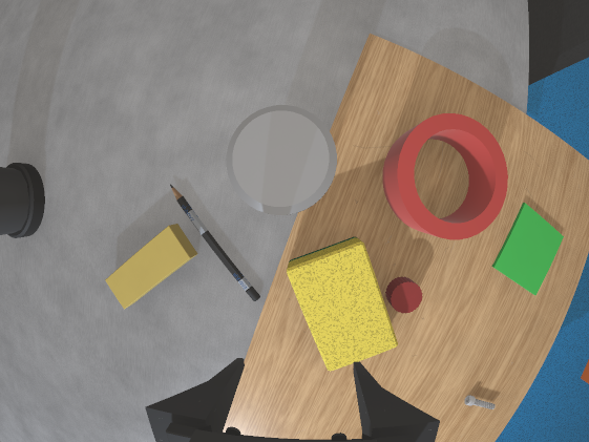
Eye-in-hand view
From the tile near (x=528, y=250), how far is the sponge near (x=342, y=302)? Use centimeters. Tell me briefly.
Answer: Around 21.2 cm, point to point.
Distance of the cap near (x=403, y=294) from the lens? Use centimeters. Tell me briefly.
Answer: Close to 26.0 cm.
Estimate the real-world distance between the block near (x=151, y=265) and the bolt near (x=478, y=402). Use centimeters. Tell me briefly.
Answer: It comes to 38.2 cm.
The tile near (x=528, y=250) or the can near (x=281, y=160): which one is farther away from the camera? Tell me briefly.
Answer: The more distant is the tile.
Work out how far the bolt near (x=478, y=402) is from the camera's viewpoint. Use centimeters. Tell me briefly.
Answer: Somewhere near 27.6 cm.
